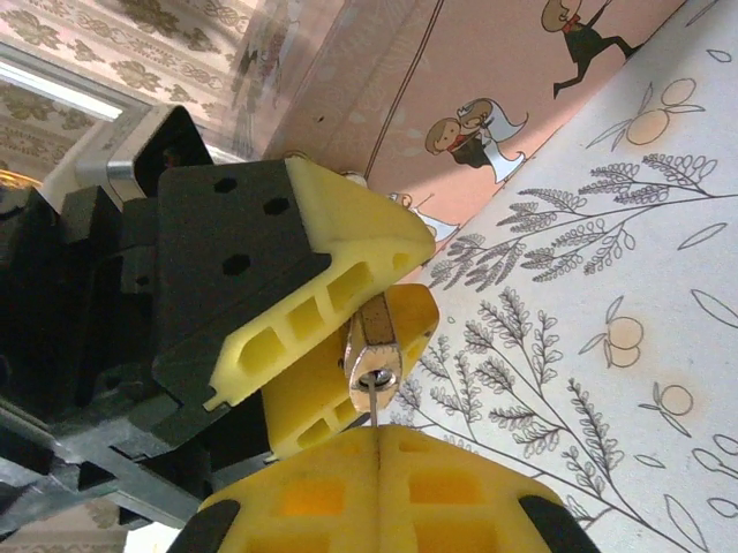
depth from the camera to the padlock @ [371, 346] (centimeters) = 10.0
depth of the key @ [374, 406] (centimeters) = 11.3
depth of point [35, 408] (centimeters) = 8.1
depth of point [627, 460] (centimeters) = 11.0
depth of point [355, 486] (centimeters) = 6.7
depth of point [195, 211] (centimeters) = 10.2
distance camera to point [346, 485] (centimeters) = 6.9
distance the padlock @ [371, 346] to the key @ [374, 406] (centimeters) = 2.1
